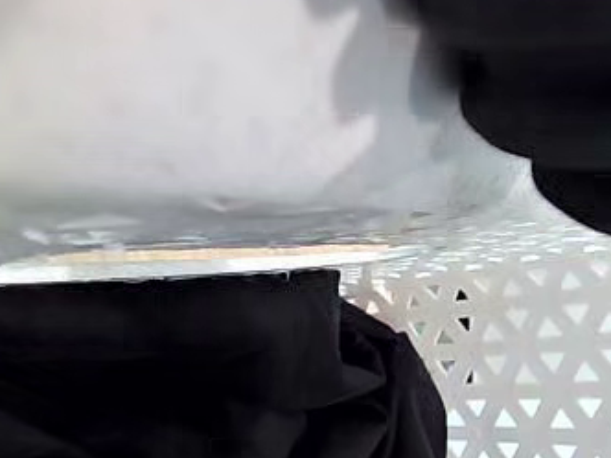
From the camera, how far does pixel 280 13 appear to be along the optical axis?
6.3 cm

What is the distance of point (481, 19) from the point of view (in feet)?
0.19

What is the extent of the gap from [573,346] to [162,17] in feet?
0.66

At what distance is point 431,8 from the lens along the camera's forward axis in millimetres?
60

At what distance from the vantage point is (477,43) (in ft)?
0.20

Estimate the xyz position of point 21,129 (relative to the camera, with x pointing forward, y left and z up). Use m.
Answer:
(0.055, 0.028, 0.010)

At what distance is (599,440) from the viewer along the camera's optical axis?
0.20 m

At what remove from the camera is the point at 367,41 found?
0.07 meters

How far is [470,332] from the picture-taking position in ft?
0.77

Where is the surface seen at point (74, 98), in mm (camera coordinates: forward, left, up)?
(55, 23, 13)

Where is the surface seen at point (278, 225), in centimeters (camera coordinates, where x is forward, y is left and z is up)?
(8.5, 0.4, 0.1)

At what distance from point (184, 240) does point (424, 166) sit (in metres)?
0.04

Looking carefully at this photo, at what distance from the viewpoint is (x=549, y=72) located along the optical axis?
0.06 metres

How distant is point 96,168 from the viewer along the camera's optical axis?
0.06 metres
